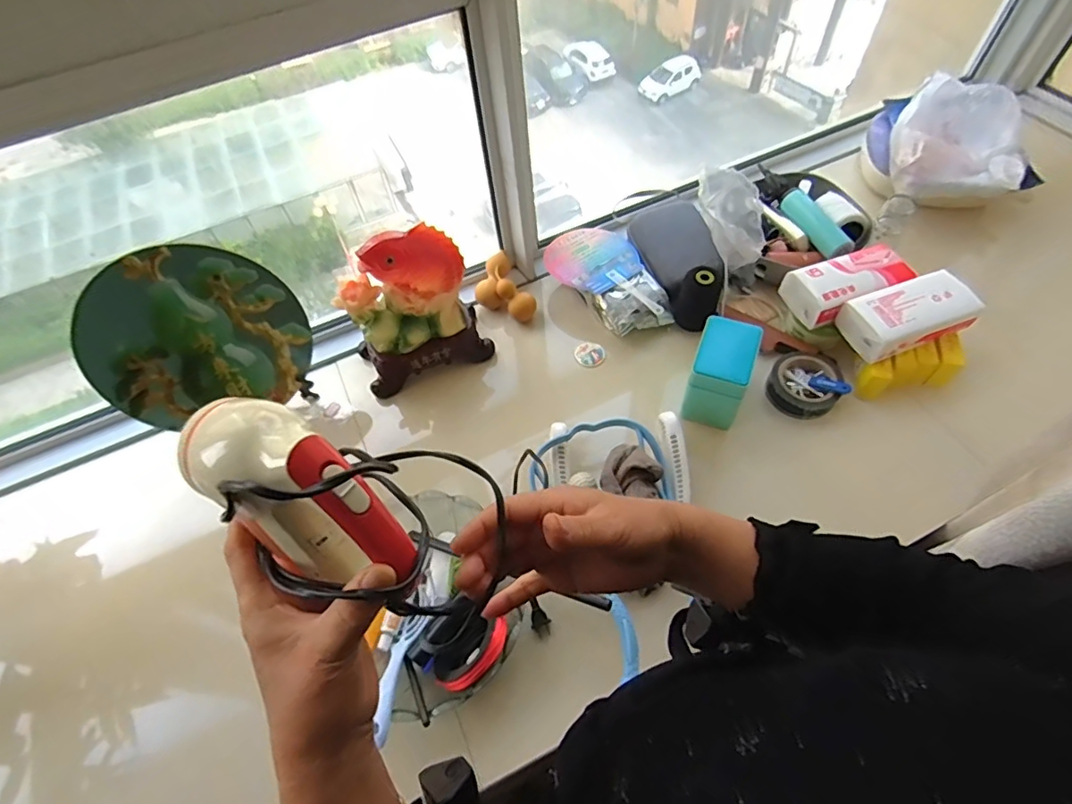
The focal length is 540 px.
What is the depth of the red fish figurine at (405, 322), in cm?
83.7
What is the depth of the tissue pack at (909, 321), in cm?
79.9
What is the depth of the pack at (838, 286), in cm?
85.2
